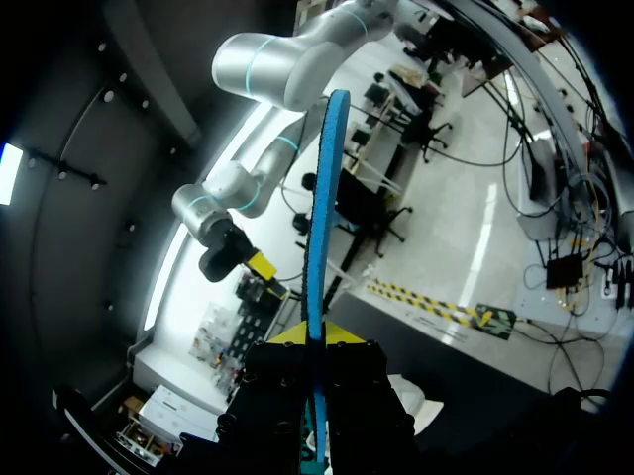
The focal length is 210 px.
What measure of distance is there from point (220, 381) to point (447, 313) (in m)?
3.548

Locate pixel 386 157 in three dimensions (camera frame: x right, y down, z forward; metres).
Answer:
(1.226, -1.511, 3.356)

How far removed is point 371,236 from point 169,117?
291.6cm

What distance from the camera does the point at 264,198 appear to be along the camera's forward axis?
55.1cm

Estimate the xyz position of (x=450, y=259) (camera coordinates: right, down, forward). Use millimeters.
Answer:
(971, 123, 1312)

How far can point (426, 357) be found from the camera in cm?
29.5

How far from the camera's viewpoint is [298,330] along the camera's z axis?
0.102 m

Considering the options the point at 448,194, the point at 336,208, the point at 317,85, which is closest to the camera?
the point at 317,85

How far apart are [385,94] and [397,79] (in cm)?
175.6

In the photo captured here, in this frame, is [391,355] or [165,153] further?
[165,153]

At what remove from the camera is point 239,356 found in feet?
8.387

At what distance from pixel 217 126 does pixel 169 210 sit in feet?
4.883

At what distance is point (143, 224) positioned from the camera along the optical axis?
242.5 cm

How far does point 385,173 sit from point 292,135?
3174mm

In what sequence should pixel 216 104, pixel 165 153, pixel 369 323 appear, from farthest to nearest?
pixel 216 104 > pixel 165 153 > pixel 369 323

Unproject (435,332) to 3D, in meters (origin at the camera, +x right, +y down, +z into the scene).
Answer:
(0.754, 0.578, 1.099)

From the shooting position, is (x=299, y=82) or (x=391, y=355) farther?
(x=391, y=355)

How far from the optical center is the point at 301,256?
10.171 ft

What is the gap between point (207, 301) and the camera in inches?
113.96

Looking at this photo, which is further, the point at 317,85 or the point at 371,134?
the point at 371,134

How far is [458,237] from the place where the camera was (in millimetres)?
1326

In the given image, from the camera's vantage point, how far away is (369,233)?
239.2 centimetres

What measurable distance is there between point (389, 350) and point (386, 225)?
6.981 ft
